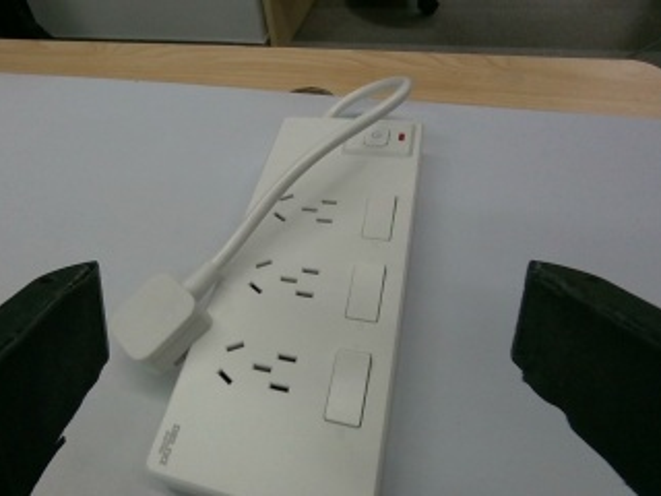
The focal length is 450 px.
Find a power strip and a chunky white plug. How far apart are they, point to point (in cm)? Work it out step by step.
Power strip: pixel (271, 428), depth ≈ 17.0 cm
Chunky white plug: pixel (160, 323), depth ≈ 19.0 cm
Difference in the image plane ≈ 6.0 cm
Depth difference = 19.0 - 17.0 = 2.0 cm
Distance = sqrt(difference in the image plane^2 + depth difference^2) = sqrt(6.0^2 + 2.0^2) = 6.3 cm
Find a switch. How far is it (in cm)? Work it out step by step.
Position in the image: (345, 408)
Edge pixels: (342, 422), (355, 351)
Apparent span = sqrt((355 - 342)^2 + (422 - 351)^2) = 72 px
Real span ≈ 2.8 cm
Depth = focal length * real span / apparent span = 450 * 2.8 / 72 = 17.5 cm
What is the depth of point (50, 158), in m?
0.344
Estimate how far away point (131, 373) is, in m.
0.220
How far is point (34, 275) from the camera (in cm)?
27.0
